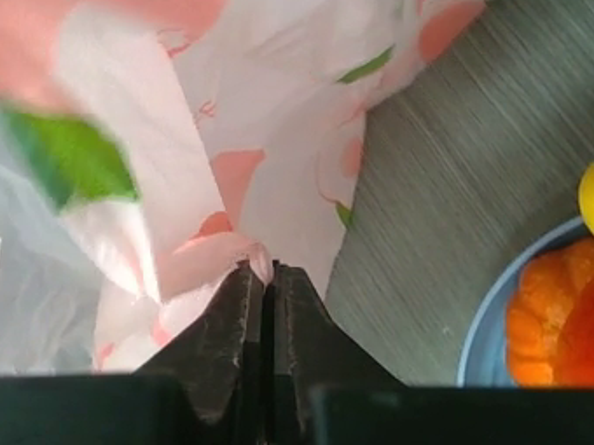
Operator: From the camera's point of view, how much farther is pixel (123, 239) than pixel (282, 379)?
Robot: 5.9 cm
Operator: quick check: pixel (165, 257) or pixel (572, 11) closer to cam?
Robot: pixel (165, 257)
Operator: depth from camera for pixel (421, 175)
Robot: 35.4 cm
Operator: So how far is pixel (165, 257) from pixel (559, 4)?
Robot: 26.0 cm
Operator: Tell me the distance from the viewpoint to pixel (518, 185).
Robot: 33.7 cm
